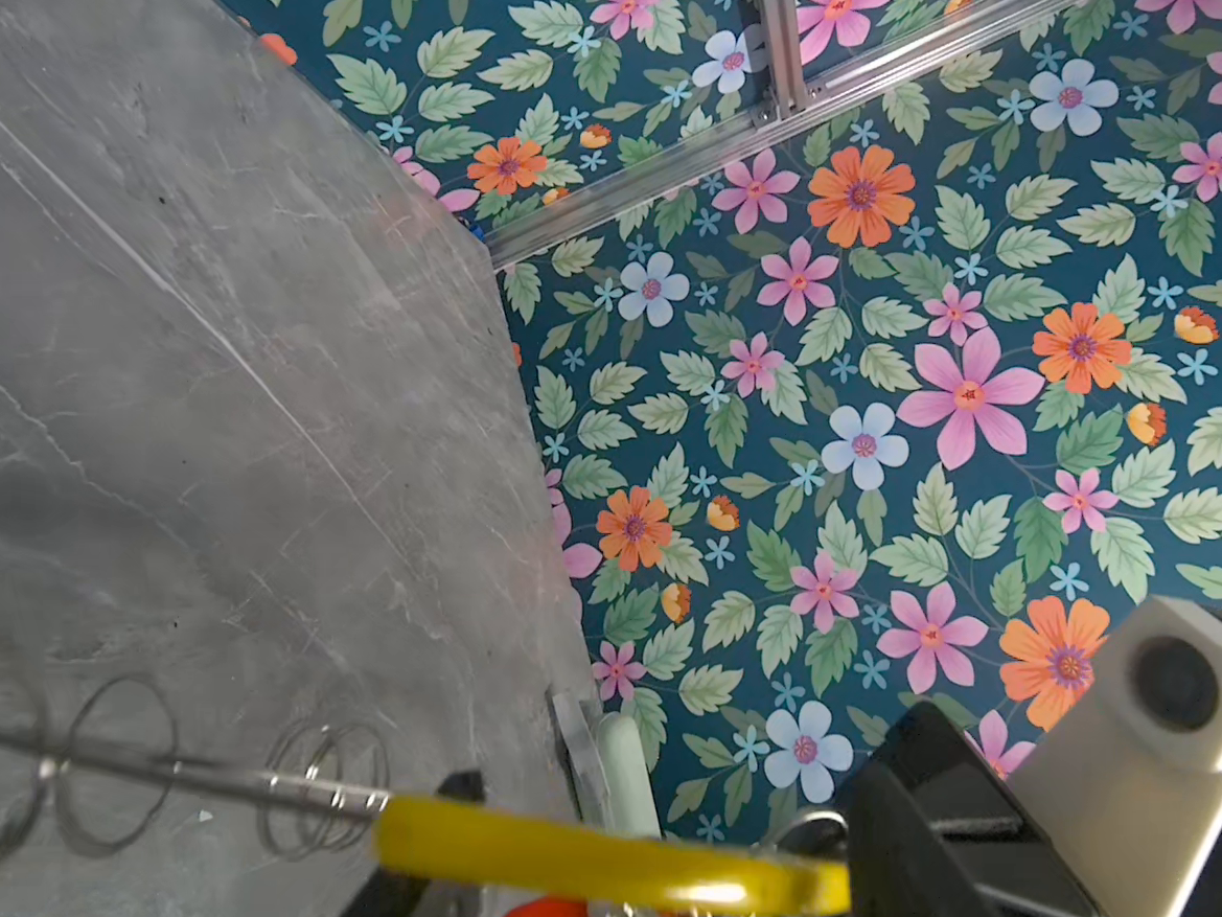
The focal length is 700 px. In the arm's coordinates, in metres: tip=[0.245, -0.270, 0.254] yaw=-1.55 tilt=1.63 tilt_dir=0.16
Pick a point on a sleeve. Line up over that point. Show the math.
Sleeve: pixel (613, 854)
Where the gripper would land: left of the image
Error right in the image: about -0.016 m (measured parallel to the ground, though from here the point appears right of the landing spot)
Error up in the image: about -0.019 m
Image right, in the arm's axes = (cos(yaw), sin(yaw)) = (cos(-1.55), sin(-1.55)) = (0.021, -1.000)
Image up, in the arm's axes = (-sin(yaw), cos(yaw)) = (1.000, 0.021)
Move = error right * image right + error up * image up = -0.016 * (0.021, -1.000) + (-0.019) * (1.000, 0.021) = (-0.019, 0.016) m
Target = tip + move = (0.245, -0.270) + (-0.019, 0.016) = (0.226, -0.254) m
Distance to move = sqrt((-0.019)^2 + 0.016^2) = 0.025 m
Lined up already (within 0.02 m)? 0.025 >= 0.02, so no
